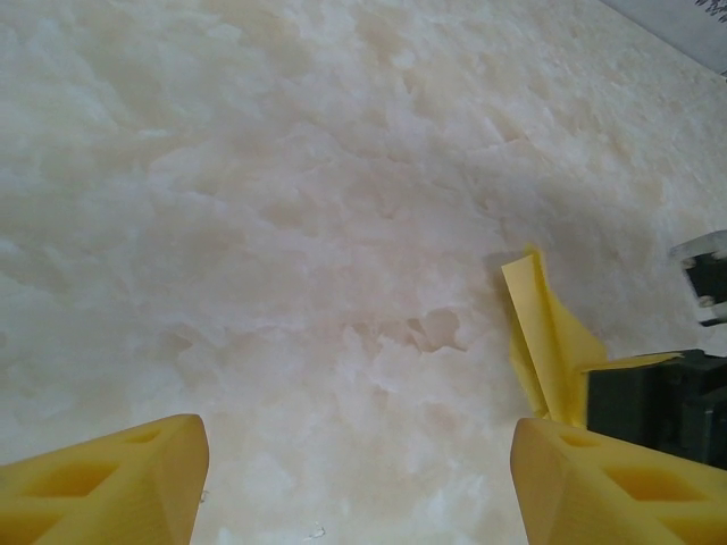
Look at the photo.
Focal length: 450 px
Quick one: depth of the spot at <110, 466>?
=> Approx. 7.2 centimeters.
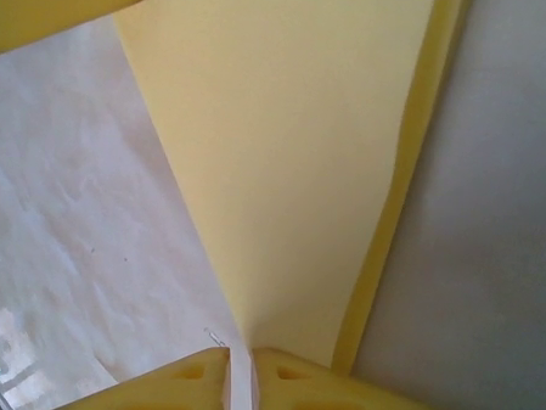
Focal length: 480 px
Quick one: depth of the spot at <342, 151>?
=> Approx. 7.8 centimeters.
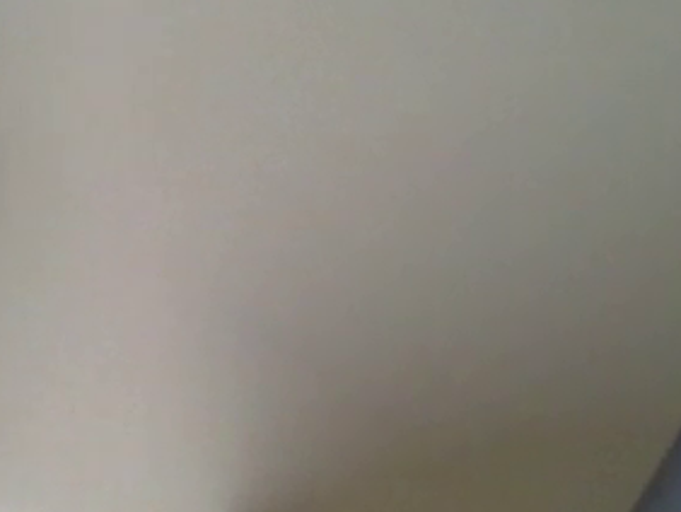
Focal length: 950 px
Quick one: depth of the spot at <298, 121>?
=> Approx. 8.3 centimeters.
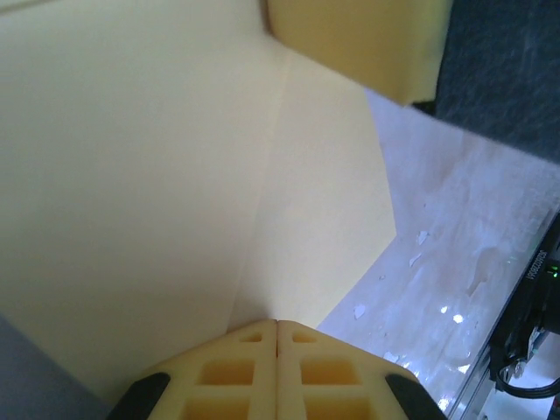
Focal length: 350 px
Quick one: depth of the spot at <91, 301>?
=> Approx. 6.2 centimeters.
